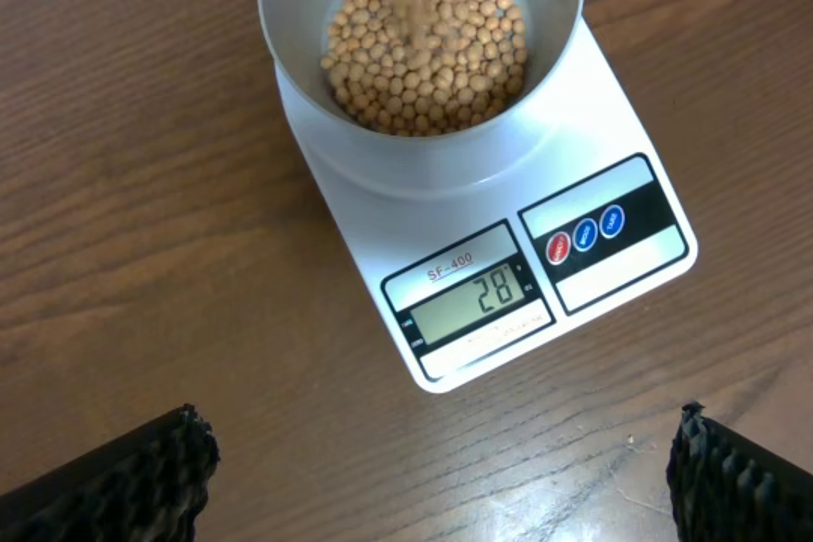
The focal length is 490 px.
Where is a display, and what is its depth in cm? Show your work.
Pixel: (490, 292)
Edges: (418, 328), (515, 280)
Size in the image = sqrt((515 - 418)**2 + (328 - 280)**2) = 108 px
Actual size ~ 5.1 cm
Distance from the camera = focal length * actual size / size in the image = 490 * 5.1 / 108 = 23.1 cm
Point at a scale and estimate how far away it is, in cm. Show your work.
Pixel: (512, 232)
Edges: (345, 237), (628, 101)
Size in the image = sqrt((628 - 345)**2 + (237 - 101)**2) = 314 px
Actual size ~ 15.0 cm
Distance from the camera = focal length * actual size / size in the image = 490 * 15.0 / 314 = 23.4 cm
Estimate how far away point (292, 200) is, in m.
0.26
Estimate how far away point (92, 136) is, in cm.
26.2
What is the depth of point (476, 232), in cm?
23.1
